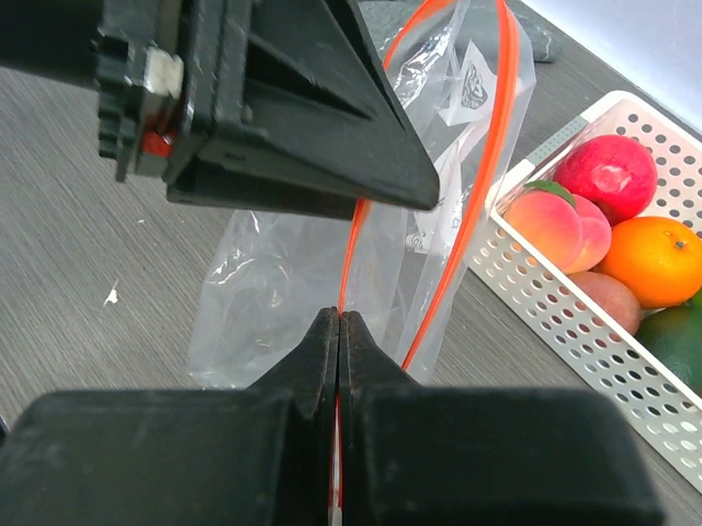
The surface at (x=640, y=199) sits 14.0 in from the camera.
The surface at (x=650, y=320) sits 13.0 in from the camera.
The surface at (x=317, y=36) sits 4.6 in from the camera.
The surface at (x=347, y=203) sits 7.2 in from the camera.
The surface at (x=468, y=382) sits 13.3 in from the camera.
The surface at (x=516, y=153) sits 17.6 in from the camera.
